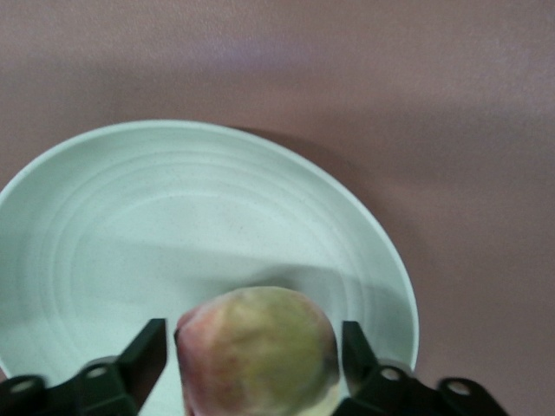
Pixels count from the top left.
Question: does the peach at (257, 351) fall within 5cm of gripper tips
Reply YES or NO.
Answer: YES

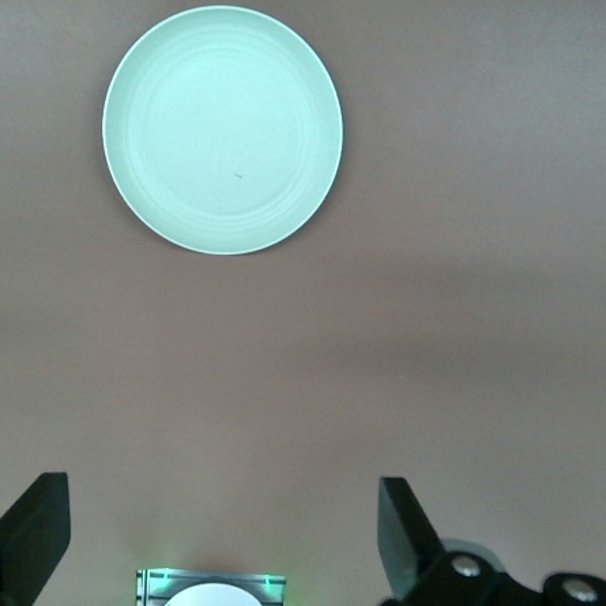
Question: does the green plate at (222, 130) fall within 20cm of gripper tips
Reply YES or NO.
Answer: NO

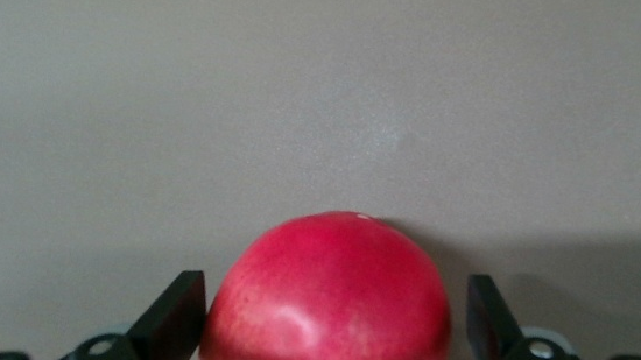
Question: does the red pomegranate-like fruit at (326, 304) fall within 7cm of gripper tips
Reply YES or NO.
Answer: YES

